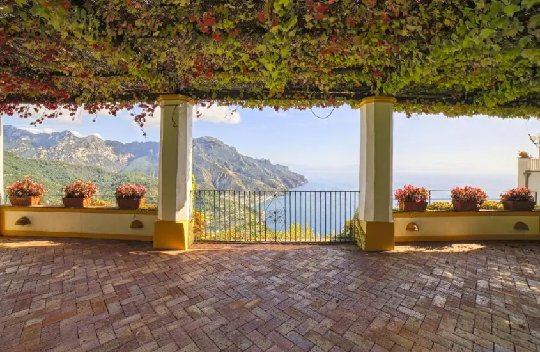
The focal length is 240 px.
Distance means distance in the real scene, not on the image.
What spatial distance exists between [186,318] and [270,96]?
3876mm

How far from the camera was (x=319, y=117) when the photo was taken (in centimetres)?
511

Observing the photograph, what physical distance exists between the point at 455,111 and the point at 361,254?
3726 millimetres

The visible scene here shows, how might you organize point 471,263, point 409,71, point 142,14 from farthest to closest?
point 471,263
point 409,71
point 142,14

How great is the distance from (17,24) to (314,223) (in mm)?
5573

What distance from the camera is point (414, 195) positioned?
5.16 metres

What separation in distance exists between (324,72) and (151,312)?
12.8 ft

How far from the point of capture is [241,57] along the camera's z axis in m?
3.23

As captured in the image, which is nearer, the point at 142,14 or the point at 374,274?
the point at 142,14

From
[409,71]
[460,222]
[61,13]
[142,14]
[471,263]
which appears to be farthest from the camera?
[460,222]

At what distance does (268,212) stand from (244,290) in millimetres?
2528

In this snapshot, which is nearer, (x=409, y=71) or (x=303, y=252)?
(x=409, y=71)

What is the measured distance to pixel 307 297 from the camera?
280 centimetres

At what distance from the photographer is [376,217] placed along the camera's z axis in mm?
4547

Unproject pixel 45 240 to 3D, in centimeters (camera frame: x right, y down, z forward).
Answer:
(-470, 134, 505)

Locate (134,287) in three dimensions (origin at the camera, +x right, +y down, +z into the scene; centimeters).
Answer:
(-171, 140, 305)

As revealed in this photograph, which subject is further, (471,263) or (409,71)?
(471,263)

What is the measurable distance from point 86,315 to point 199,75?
11.7 feet

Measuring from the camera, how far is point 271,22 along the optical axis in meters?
2.44

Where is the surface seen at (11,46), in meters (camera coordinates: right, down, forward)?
(-3.47, -1.74, 3.24)

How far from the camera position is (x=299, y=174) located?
47.1ft

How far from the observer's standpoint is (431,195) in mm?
5559

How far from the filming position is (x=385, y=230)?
4516 mm
